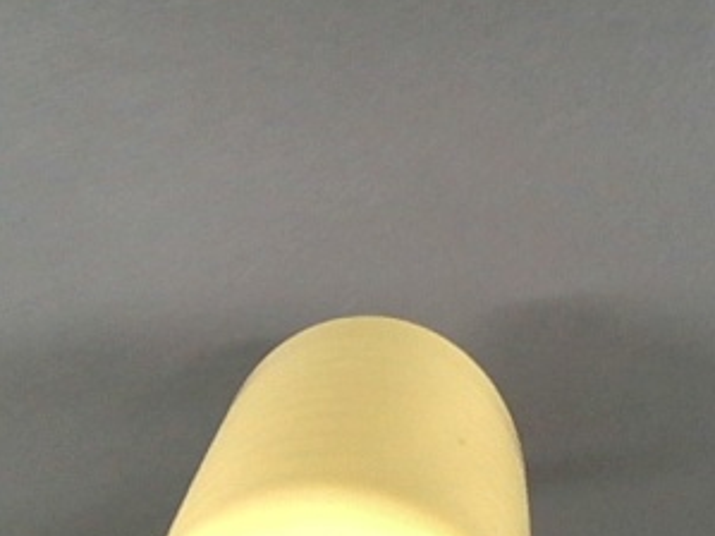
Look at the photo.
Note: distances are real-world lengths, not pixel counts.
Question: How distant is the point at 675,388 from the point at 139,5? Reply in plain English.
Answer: The real-world distance between the point at 139,5 and the point at 675,388 is approximately 186 mm.

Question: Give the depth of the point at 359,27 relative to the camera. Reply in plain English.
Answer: Looking through the camera, the point at 359,27 is about 256 mm away.

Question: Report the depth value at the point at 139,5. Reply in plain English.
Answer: In camera coordinates, the point at 139,5 has a depth of 262 mm.

